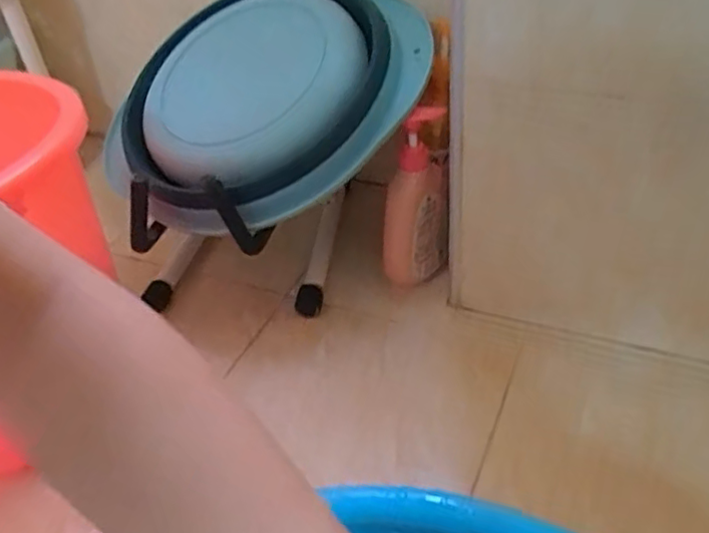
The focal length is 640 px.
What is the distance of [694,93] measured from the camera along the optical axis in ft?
1.741

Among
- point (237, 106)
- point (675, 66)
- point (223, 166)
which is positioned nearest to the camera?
point (675, 66)

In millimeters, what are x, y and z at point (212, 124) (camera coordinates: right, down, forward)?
(-161, -161, 733)

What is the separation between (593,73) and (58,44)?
3.025 feet

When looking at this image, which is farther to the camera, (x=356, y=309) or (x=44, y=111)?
(x=356, y=309)

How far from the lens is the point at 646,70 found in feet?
1.680

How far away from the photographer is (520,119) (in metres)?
0.604

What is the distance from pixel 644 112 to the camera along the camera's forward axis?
0.557 meters

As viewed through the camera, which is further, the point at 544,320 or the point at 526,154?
the point at 544,320

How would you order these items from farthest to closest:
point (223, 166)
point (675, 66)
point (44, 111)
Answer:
point (223, 166)
point (44, 111)
point (675, 66)

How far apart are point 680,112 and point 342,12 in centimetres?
38.9

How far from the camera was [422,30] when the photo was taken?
696 mm

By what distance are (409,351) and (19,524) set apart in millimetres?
413

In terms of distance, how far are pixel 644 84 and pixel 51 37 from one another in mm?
969

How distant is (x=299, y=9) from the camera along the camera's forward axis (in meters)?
0.760

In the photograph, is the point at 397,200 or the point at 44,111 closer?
the point at 44,111

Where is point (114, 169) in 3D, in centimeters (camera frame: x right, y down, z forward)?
(-28.3, -11.5, 77.3)

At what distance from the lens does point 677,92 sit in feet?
1.745

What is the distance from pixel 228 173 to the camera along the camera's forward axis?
2.219 feet

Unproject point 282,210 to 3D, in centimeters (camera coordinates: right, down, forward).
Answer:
(-7.4, -5.8, 66.6)

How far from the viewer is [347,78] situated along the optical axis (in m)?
0.718

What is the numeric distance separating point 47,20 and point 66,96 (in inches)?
23.01

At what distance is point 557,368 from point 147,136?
21.14 inches
